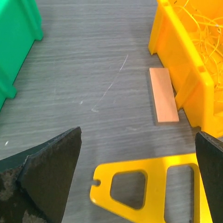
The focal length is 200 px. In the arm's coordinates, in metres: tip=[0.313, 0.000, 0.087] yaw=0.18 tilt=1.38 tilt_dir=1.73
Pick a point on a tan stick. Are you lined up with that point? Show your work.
Tan stick: pixel (163, 95)
Spot straight below the gripper: (130, 160)
Offset right in the picture: about 0.037 m
Offset up in the picture: about 0.077 m
Picture right, in the arm's axes = (cos(yaw), sin(yaw)) = (cos(0.18), sin(0.18)) = (0.984, 0.179)
Picture up, in the arm's axes = (-sin(yaw), cos(yaw)) = (-0.179, 0.984)
Move = offset right * picture right + offset up * picture up = 0.037 * (0.984, 0.179) + 0.077 * (-0.179, 0.984) = (0.023, 0.082) m
Goal = tip + move = (0.313, 0.000) + (0.023, 0.082) = (0.336, 0.082) m
Distance to move = sqrt(0.023^2 + 0.082^2) = 0.085 m
Lined up (within 0.02 m)? 0.085 >= 0.02, so no
